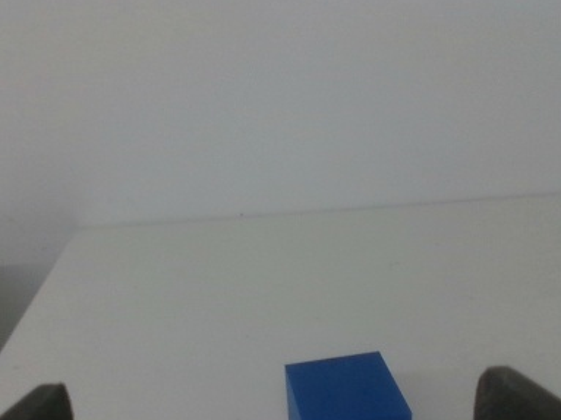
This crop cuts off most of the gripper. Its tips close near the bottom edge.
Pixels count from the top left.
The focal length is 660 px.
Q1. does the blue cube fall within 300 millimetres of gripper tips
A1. Yes

